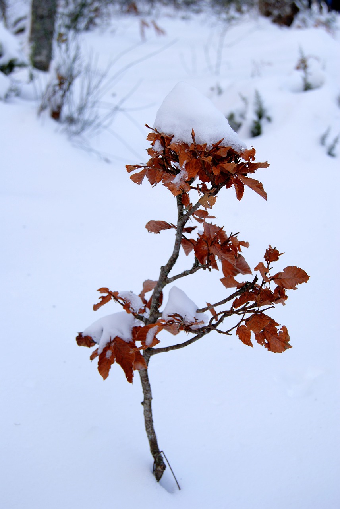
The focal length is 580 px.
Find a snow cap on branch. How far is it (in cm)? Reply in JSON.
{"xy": [194, 118], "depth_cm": 78.2}
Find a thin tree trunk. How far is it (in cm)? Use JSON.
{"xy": [150, 421], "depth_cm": 97.7}
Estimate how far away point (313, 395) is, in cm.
116.0
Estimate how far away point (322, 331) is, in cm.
132.6
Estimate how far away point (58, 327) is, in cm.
129.0
